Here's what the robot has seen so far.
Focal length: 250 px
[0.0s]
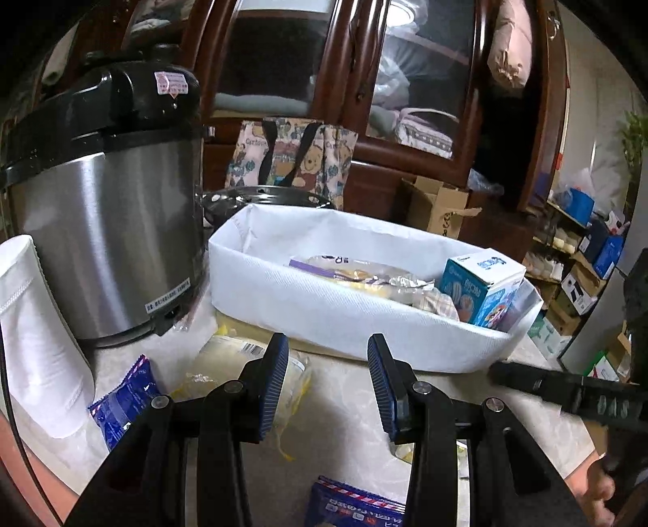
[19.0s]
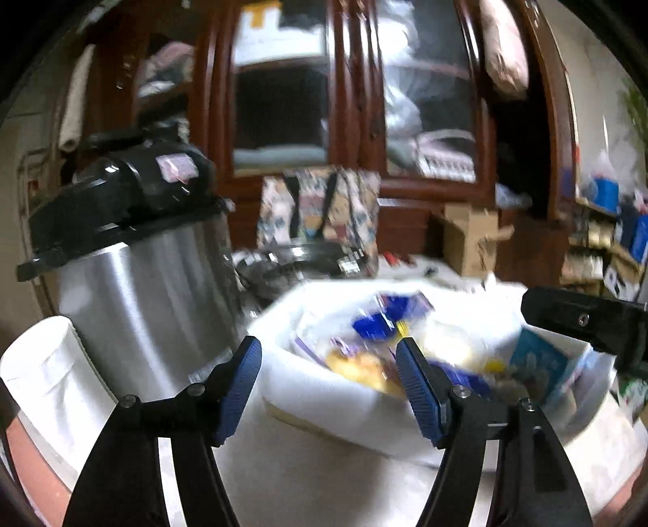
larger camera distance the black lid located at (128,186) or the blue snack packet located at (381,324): the blue snack packet
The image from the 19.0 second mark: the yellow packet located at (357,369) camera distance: 18.3 cm
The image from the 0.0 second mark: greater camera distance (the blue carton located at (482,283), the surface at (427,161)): the surface at (427,161)
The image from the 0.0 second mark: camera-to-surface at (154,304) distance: 18.2 cm
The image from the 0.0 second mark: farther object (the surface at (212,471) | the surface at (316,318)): the surface at (316,318)
